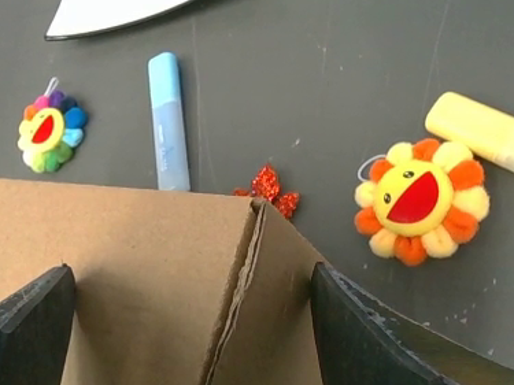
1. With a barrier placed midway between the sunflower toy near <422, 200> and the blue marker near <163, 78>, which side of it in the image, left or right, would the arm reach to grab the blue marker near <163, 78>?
Left
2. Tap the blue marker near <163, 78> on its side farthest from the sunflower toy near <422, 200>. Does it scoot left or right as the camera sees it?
Right
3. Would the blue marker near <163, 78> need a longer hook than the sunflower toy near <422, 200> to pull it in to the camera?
Yes
